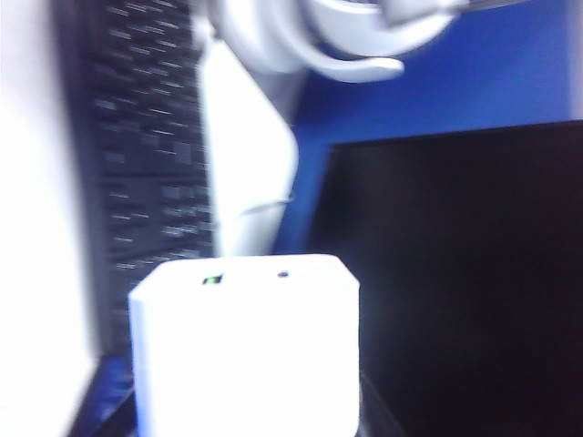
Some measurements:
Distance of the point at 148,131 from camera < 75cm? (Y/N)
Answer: Y.
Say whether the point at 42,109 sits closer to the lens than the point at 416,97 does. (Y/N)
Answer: Y.
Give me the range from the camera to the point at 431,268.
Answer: About 34.2cm.
